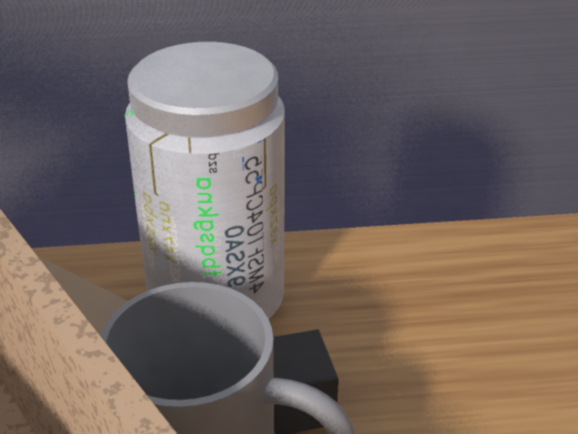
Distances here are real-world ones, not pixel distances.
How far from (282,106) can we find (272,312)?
11.4 centimetres

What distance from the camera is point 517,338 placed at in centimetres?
46.7

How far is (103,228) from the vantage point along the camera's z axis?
0.97m

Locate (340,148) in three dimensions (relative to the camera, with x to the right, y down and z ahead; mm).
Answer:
(55, -73, 940)

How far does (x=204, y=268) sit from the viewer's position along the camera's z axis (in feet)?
1.41

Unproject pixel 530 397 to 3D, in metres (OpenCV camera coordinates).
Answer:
(0.119, 0.089, 0.434)

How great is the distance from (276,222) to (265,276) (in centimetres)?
2.9

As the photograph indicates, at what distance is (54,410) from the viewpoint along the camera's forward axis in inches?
13.76

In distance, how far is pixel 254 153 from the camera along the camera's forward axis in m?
0.40

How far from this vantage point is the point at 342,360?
45.4 centimetres

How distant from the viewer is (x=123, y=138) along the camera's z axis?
0.90 m

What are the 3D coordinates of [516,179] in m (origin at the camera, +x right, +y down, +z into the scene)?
(0.255, -0.042, 0.990)

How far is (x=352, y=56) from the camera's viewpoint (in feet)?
2.88

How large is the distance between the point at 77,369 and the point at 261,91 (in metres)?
0.16

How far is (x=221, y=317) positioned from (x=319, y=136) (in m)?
0.57

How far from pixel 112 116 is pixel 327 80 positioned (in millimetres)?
219

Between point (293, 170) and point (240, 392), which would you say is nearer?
point (240, 392)

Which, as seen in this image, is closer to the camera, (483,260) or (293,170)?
(483,260)

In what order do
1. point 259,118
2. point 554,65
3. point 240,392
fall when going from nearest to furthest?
point 240,392 < point 259,118 < point 554,65

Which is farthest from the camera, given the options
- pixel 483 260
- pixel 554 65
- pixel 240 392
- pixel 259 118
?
pixel 554 65

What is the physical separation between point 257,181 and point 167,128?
0.05 metres

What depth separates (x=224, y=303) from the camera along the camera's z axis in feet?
1.21

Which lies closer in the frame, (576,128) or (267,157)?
(267,157)
